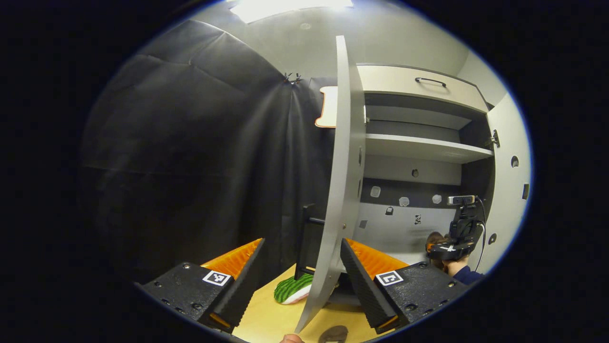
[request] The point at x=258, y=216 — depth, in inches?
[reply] 27.5 inches
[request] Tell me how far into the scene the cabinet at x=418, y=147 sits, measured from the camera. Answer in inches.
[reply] 14.9 inches
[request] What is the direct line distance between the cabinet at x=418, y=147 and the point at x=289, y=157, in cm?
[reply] 64.2 centimetres
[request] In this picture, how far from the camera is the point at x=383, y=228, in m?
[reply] 0.565 metres
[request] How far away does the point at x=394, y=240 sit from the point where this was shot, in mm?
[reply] 535 millimetres
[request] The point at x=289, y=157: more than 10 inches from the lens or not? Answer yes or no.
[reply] Yes
